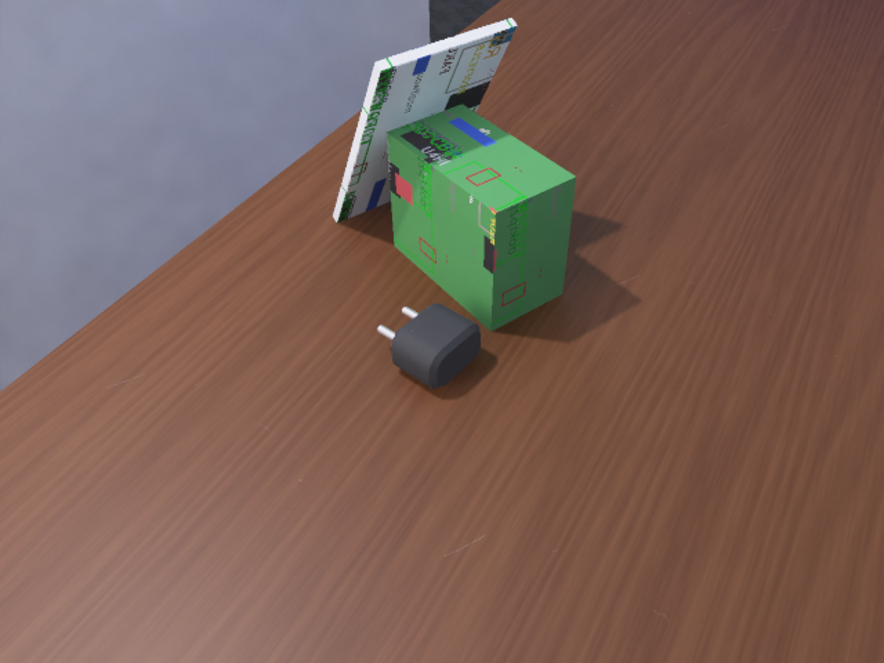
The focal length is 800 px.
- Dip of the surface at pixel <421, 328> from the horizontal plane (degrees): 0
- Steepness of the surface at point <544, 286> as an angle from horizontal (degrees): 90
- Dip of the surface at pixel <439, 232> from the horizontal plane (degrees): 90
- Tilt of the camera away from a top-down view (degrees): 46
